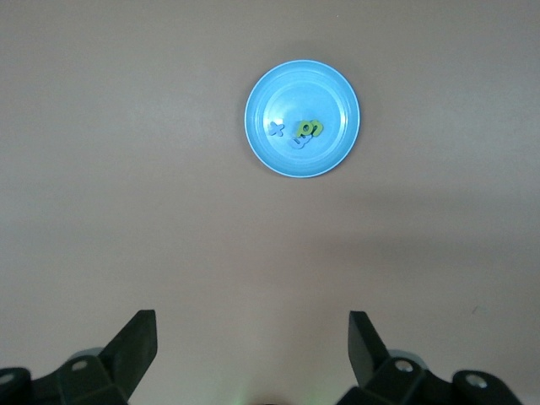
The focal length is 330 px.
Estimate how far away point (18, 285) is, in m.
0.678
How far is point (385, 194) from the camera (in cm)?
60.2
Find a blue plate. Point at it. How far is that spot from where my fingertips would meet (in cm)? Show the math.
Where the fingertips would meet: at (252, 329), depth ≈ 16.4 cm
Blue plate: at (302, 97), depth ≈ 57.9 cm
Forward = object depth - fingertip depth = 57.9 - 16.4 = 41.5 cm
Right of the fingertips ≈ 6.3 cm
Down from the fingertips ≈ -25.5 cm
Straight-line distance = √(forward² + right² + down²) = √(41.5² + 6.3² + (-25.5)²) = 49.1 cm
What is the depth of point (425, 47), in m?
0.557
